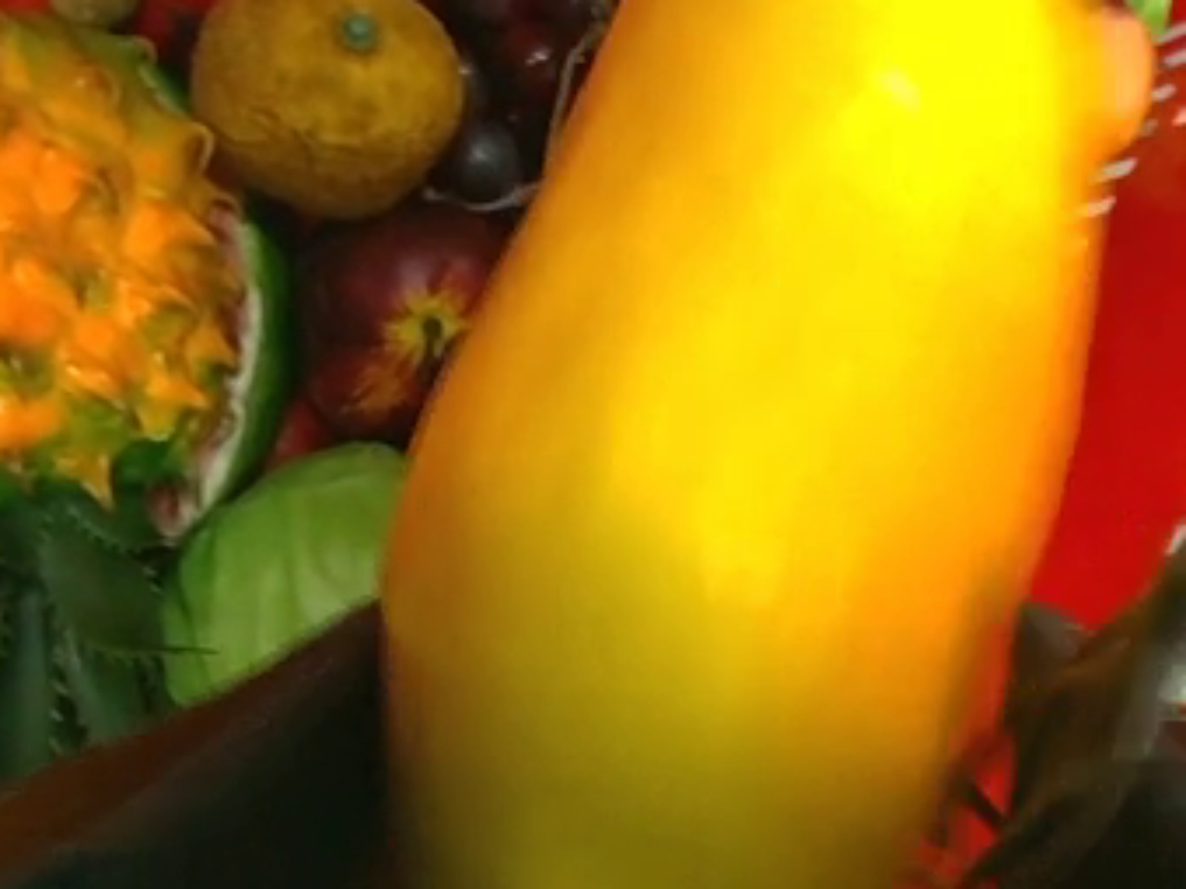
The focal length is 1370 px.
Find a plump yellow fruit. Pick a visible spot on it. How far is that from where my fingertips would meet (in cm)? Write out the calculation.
Where the fingertips would meet: at (720, 627), depth ≈ 14.9 cm
Plump yellow fruit: at (327, 78), depth ≈ 27.7 cm
Forward = object depth − fingertip depth = 27.7 − 14.9 = 12.8 cm
Right of the fingertips ≈ -8.5 cm
Down from the fingertips ≈ -9.6 cm
Straight-line distance = √(forward² + right² + down²) = √(12.8² + (-8.5)² + (-9.6)²) = 18.1 cm
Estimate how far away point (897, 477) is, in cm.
11.3
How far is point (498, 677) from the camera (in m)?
0.113
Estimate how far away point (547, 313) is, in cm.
11.3
